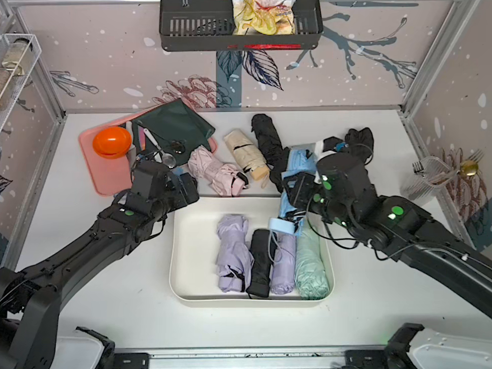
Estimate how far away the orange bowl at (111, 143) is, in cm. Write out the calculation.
Edge pixels: (92, 143), (130, 143)
Actual size ≈ 10.8 cm
Apparent size = 130 - 92 = 38 px
Focal length ≈ 370 px
Depth = focal length × actual size / apparent size = 370 × 10.8 / 38 = 105.2 cm
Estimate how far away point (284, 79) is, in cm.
121.4
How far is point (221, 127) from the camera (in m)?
1.171
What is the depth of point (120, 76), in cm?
119.1
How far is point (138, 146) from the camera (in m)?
1.128
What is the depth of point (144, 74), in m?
1.185
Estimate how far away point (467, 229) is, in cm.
100.1
